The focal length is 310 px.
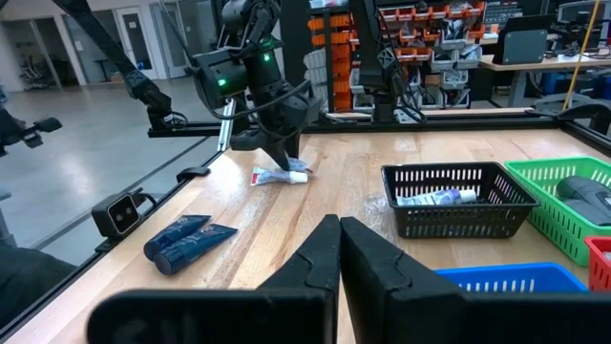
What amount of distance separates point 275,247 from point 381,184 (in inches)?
8.48

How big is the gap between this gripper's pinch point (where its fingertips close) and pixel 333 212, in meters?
0.33

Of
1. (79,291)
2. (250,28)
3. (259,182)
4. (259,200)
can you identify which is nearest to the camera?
(79,291)

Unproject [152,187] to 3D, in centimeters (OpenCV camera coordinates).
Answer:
(-119.8, 12.2, 238.0)

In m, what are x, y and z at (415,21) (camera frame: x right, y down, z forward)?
(0.731, -1.010, 2.059)

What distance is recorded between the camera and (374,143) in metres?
0.67

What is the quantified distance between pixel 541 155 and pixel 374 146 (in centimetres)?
29.9

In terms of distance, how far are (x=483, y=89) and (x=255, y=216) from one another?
11.250 ft

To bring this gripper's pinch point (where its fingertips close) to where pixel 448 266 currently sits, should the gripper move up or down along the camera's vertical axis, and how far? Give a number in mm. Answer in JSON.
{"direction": "down", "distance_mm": 81}

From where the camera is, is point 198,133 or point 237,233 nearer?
point 237,233

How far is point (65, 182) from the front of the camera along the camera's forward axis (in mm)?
2570

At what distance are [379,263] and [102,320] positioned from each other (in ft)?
0.17

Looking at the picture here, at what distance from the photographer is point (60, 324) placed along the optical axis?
297mm

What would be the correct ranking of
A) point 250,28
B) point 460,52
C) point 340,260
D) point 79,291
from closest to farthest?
1. point 340,260
2. point 79,291
3. point 250,28
4. point 460,52

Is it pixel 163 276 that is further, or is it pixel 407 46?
pixel 407 46

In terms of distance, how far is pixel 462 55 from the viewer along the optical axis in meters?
2.06

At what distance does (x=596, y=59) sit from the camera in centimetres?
180.5

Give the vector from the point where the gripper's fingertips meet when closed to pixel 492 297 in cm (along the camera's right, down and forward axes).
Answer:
(1.0, -0.5, -7.6)

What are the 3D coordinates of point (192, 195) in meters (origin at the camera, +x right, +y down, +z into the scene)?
(-0.194, 0.040, 0.523)

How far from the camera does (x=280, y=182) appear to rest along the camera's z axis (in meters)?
0.54

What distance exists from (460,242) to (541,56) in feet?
7.11

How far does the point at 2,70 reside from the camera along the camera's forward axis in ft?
12.92

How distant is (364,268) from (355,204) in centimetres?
38.9

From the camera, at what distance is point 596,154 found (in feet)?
1.75

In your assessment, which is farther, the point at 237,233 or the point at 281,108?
the point at 281,108

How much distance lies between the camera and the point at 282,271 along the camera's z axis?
65 millimetres

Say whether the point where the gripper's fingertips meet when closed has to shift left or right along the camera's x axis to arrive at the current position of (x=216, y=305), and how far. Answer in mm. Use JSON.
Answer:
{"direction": "left", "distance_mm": 20}
